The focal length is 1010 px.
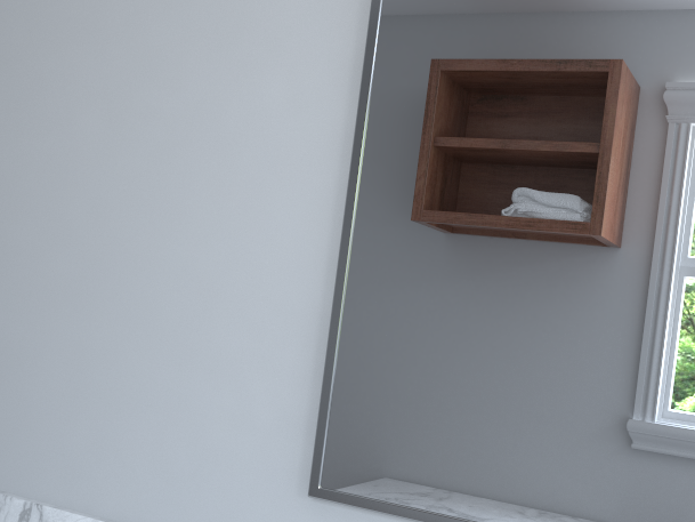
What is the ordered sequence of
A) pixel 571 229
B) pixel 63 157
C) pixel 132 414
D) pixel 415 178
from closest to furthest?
pixel 571 229 < pixel 415 178 < pixel 132 414 < pixel 63 157

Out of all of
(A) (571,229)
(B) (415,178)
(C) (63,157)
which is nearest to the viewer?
(A) (571,229)

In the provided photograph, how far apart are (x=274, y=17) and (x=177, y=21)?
0.18 metres

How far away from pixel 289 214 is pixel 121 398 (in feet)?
1.36

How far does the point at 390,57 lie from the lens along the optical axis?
4.76 ft

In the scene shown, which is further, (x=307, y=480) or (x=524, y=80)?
(x=307, y=480)

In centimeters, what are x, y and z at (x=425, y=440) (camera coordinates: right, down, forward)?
(10, 24, 137)

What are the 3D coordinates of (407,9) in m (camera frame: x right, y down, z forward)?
(0.09, -0.36, 1.45)

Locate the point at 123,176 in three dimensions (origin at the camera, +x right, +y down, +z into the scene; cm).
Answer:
(-37, -14, 166)

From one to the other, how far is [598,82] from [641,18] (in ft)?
0.31

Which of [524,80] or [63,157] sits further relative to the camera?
[63,157]

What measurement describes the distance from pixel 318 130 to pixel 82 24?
0.51 m

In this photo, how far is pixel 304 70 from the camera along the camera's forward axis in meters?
1.54

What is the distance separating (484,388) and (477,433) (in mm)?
60

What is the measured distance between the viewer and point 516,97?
1.37m

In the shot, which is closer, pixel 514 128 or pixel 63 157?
pixel 514 128

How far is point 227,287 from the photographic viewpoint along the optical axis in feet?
5.11

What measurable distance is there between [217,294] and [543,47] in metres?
0.60

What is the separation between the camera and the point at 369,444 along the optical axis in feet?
4.62

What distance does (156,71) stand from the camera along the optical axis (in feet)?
5.42

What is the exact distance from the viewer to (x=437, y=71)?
142cm

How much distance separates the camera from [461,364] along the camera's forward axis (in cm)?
136

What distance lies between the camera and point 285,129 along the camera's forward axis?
154 cm
